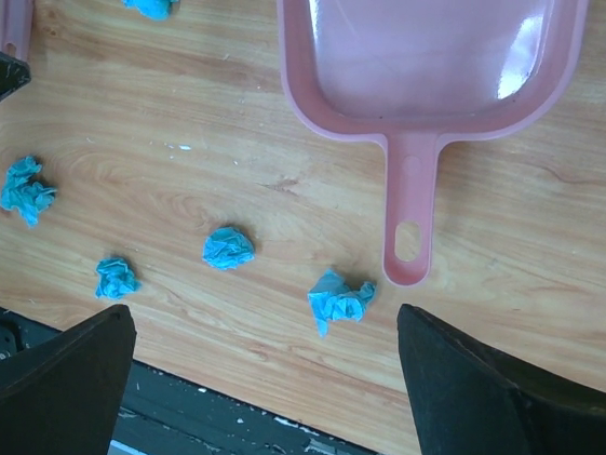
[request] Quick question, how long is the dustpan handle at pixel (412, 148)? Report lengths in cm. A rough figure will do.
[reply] 8cm.
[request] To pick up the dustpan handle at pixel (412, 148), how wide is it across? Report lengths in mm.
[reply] 25mm.
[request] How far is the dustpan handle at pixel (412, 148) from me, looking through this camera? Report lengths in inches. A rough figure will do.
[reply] 9in.
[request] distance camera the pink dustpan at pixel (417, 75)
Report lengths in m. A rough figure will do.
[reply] 0.25m.
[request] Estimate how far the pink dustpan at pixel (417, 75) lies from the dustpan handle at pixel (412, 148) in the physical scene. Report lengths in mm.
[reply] 45mm.
